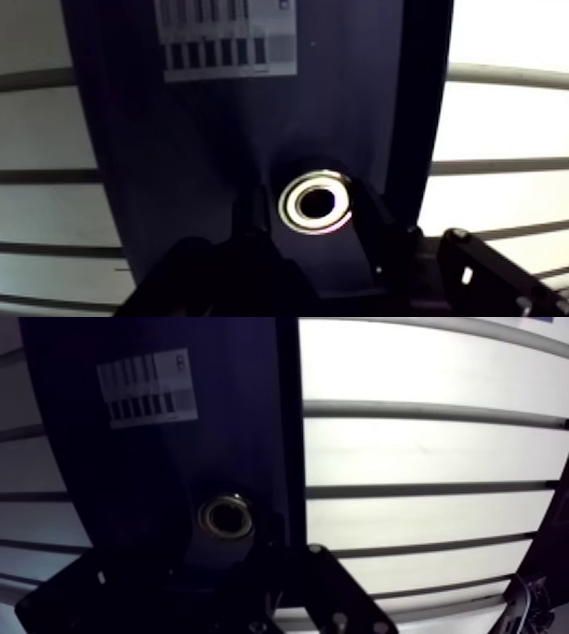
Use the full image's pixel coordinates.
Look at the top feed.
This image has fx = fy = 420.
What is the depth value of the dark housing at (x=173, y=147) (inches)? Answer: 6.5 in
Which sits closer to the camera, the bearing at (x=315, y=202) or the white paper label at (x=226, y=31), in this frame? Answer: the white paper label
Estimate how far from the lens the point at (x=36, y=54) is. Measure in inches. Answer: 5.7 in
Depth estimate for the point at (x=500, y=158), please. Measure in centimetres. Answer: 19.9 cm
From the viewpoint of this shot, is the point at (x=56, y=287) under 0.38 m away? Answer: yep
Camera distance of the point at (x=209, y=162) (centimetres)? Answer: 17.1 cm
